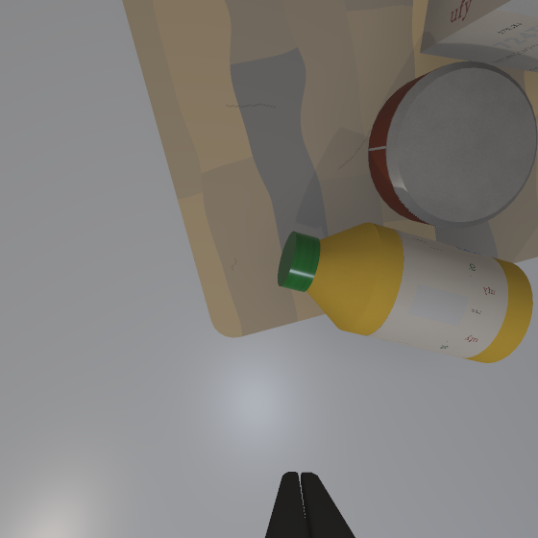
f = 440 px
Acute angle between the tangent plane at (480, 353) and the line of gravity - 46 deg
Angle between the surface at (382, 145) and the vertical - 2 deg
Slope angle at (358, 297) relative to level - 37 deg
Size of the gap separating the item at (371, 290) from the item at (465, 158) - 0.008 m
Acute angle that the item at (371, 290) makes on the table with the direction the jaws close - 15 deg
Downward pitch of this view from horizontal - 76 deg
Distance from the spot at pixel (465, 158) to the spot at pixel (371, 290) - 0.088 m
